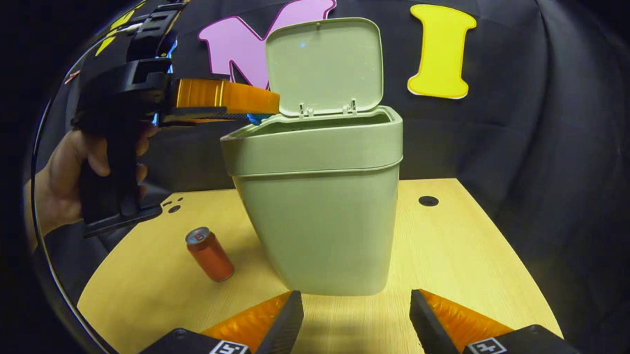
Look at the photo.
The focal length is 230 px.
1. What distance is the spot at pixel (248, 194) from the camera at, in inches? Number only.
9.8
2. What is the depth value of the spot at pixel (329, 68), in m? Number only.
0.340
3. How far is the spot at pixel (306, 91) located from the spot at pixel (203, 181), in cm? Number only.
59.3
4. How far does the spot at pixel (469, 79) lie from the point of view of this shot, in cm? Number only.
40.5
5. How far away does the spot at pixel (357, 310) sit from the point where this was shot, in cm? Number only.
27.7
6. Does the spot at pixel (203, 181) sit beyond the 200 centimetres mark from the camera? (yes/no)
No.
